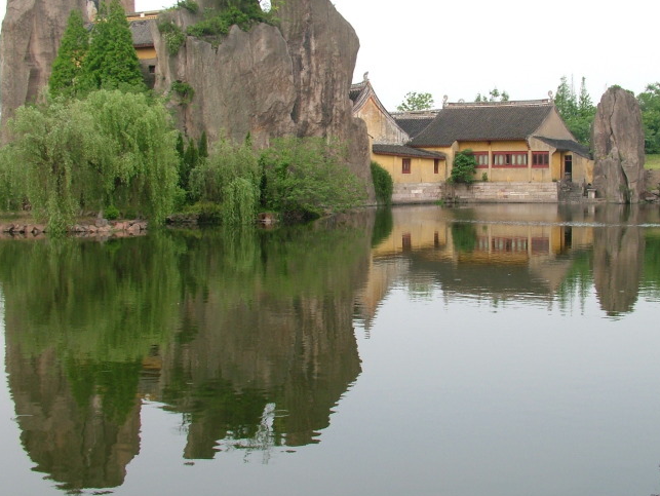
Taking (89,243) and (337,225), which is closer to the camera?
(89,243)

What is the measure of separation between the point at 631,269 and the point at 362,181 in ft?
73.5

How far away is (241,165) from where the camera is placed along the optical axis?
96.0 ft

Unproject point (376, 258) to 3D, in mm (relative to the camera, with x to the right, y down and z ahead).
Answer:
(999, 219, 19094)

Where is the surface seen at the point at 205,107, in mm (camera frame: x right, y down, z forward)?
(-4787, -5445, 34483)

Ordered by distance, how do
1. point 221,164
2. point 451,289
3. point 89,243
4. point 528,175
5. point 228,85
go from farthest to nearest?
point 528,175, point 228,85, point 221,164, point 89,243, point 451,289

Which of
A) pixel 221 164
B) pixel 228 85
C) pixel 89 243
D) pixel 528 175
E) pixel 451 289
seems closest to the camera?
pixel 451 289

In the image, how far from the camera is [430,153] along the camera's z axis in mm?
50792

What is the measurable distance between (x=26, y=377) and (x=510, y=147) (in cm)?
4623

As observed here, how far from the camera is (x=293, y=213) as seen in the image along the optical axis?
31441mm

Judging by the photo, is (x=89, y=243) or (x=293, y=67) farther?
(x=293, y=67)

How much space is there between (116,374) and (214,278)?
21.4 ft

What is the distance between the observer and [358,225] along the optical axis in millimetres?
30123

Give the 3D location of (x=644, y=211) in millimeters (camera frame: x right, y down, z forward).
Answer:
(14689, -1716, 40533)

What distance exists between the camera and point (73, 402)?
7.84 metres

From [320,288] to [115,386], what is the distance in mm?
6216

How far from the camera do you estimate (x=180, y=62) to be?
34578 millimetres

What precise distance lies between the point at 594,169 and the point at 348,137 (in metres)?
17.7

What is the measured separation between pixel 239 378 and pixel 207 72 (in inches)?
1078

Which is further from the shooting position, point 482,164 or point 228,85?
point 482,164

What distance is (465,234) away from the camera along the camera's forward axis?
2624 cm

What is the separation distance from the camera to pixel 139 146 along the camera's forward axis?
24.8 m

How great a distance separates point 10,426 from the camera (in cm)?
728
